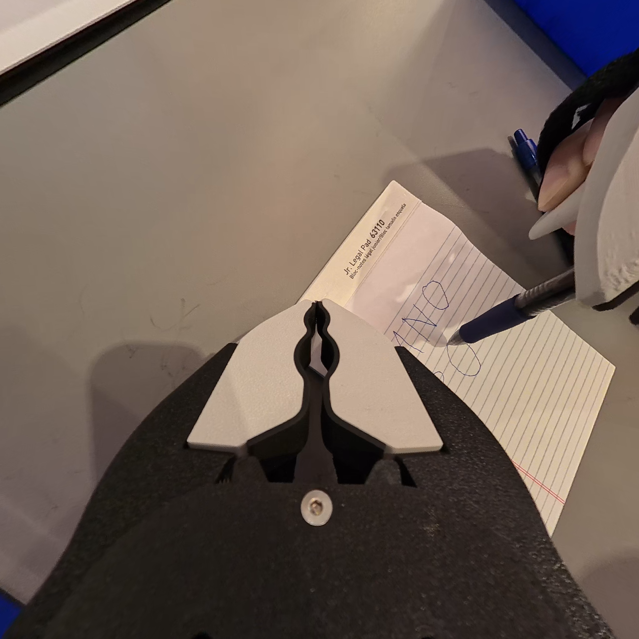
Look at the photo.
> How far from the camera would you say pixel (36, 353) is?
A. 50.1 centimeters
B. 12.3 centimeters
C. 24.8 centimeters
B
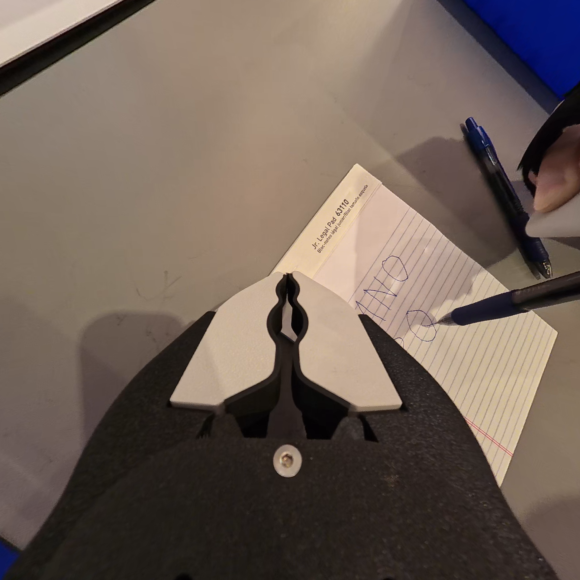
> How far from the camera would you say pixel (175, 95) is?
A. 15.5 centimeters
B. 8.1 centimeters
A
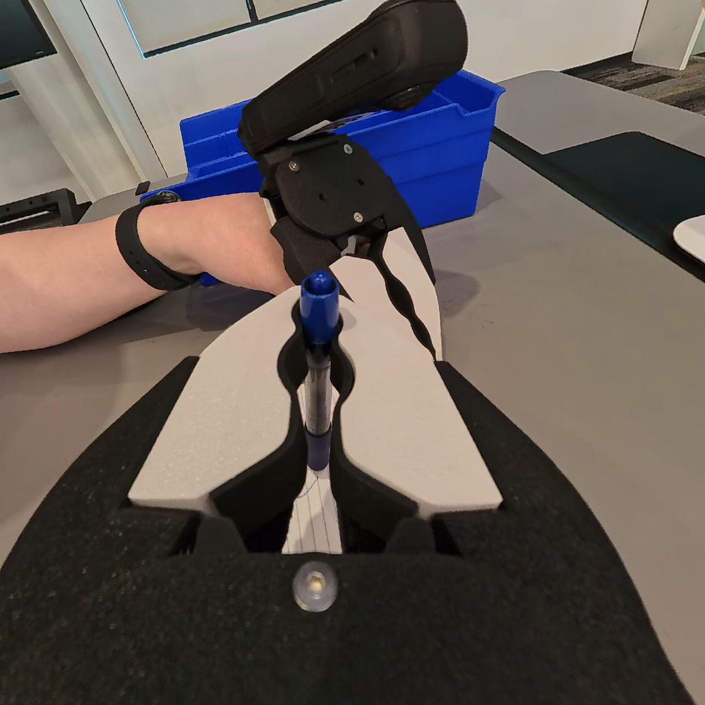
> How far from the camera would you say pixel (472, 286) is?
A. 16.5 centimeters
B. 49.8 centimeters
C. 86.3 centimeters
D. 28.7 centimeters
D
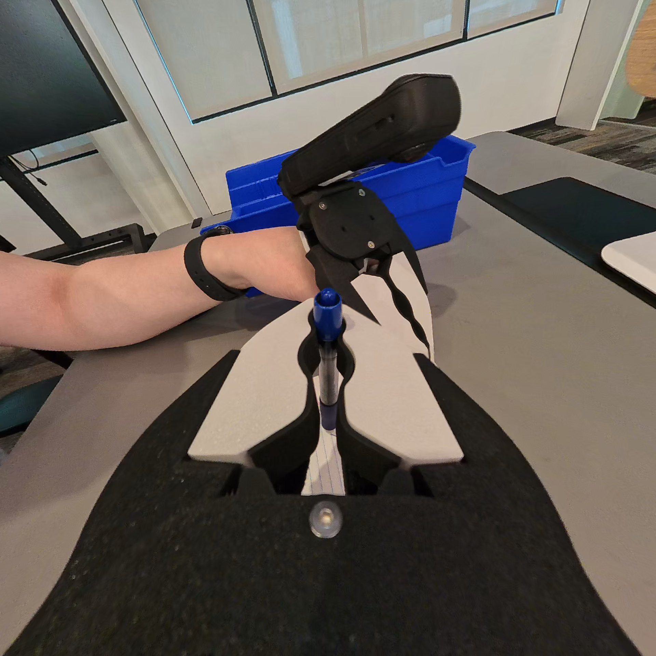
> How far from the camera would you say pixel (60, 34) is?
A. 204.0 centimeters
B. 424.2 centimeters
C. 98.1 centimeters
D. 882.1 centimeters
C
